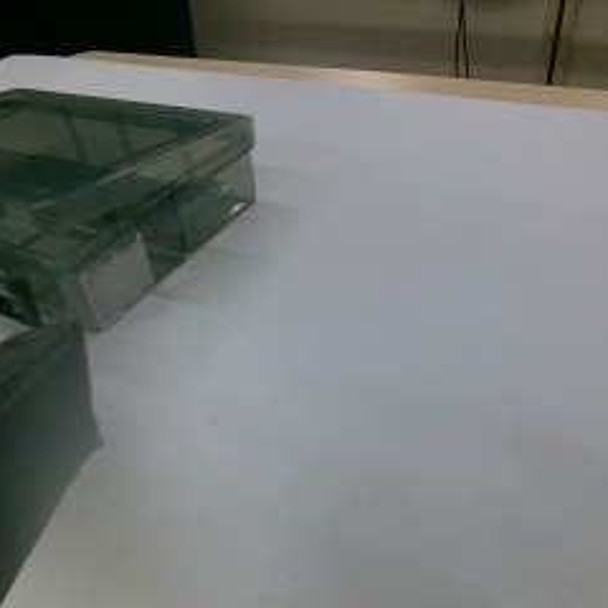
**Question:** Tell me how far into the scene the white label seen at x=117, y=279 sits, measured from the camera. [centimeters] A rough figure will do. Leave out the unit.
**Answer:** 23

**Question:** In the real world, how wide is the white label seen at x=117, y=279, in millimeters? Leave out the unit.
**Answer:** 32

